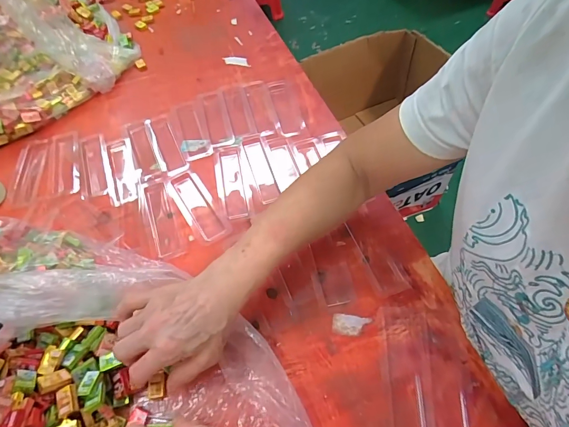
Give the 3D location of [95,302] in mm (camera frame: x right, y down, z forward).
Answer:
(-200, 95, 380)

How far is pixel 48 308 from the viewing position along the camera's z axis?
0.363 metres

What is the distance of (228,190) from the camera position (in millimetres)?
519

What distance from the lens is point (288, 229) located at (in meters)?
0.383

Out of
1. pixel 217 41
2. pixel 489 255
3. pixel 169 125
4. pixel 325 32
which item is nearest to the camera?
pixel 489 255

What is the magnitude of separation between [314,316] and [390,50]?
90.9 cm

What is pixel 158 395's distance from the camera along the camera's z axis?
0.379m

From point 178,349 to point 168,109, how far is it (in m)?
0.438

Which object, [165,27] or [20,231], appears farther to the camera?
[165,27]

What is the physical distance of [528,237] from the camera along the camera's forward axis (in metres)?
0.255

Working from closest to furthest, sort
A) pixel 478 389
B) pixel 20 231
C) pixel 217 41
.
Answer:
pixel 478 389, pixel 20 231, pixel 217 41

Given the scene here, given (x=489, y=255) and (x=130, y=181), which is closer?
(x=489, y=255)

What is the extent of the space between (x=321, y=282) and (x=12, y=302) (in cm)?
32.8

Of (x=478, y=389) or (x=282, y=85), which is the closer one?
(x=478, y=389)

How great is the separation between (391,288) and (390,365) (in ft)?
0.280

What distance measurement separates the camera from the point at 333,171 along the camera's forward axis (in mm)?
385

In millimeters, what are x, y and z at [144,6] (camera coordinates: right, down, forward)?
(-317, -470, 811)

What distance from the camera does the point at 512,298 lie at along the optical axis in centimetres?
28.4

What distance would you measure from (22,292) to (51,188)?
23.1 cm

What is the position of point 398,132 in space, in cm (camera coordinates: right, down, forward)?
(11.8, -8.4, 37.2)

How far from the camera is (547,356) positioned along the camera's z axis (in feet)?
0.871

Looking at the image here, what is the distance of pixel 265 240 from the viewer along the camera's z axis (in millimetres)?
376

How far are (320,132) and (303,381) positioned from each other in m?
0.361
